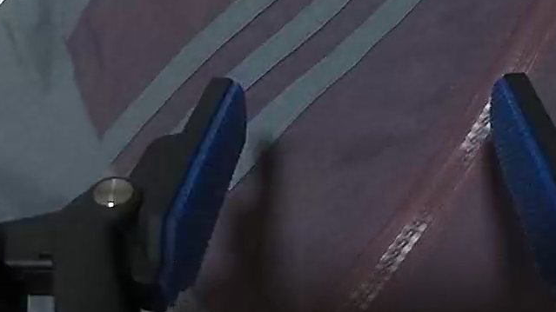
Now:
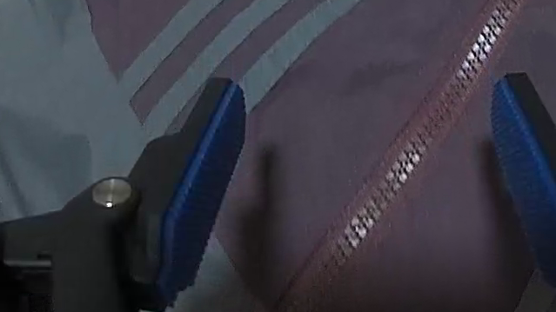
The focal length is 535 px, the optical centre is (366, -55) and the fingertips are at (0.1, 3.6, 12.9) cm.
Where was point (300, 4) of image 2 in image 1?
[296, 62]
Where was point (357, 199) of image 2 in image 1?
[354, 276]
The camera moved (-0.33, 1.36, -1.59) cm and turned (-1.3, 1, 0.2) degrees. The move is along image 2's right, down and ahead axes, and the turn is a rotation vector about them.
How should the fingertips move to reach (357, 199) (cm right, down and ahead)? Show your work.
In image 1: (354, 276)
Lens distortion: too large to triangulate
Depth by eye ≈ 14.2 cm
Right of the camera ≈ -0.3 cm
Down from the camera ≈ 7.3 cm
From the fingertips = (right, down, depth) - fingertips = (-0.3, 7.3, 14.2) - (0.1, 3.6, 12.9) = (-0.4, 3.7, 1.3) cm
Between the fingers? no
